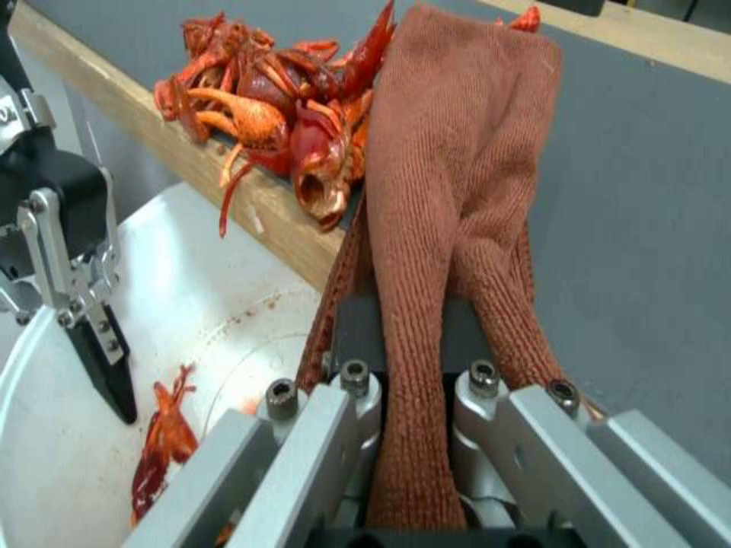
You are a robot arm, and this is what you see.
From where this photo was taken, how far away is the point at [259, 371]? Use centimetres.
27.6 cm

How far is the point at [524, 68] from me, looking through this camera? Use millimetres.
178 mm

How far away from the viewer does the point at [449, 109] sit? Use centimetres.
13.9 cm

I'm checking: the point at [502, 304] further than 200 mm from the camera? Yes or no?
No

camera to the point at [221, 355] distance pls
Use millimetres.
277 mm

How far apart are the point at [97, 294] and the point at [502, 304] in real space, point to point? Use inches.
8.8 in

